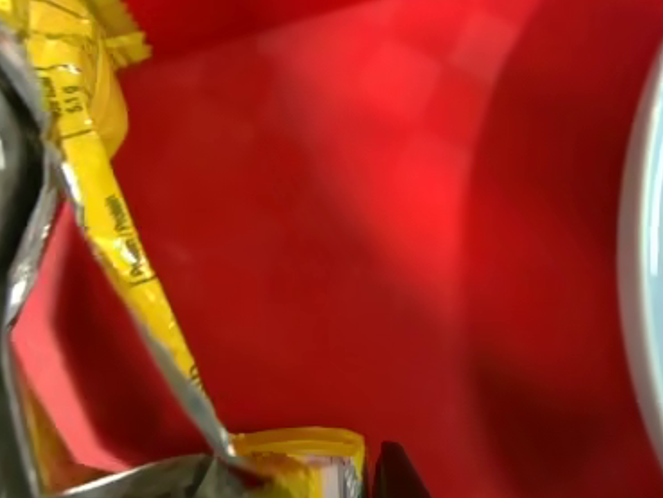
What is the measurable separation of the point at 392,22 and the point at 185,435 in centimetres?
8.3

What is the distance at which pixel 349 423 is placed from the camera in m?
0.10

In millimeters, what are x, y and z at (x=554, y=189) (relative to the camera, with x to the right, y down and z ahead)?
(42, -11, 107)

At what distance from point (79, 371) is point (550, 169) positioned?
92 mm

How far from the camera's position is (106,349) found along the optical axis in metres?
0.10

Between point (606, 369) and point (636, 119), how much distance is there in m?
0.05

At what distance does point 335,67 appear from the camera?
10.7 cm

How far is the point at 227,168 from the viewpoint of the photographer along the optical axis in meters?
0.11

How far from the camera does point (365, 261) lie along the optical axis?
10.6 cm

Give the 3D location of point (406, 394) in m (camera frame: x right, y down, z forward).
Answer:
(0.014, 0.027, 0.105)

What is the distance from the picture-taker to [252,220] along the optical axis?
10.6cm

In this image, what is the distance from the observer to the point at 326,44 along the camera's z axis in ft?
0.35

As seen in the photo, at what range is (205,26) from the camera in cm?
10.4
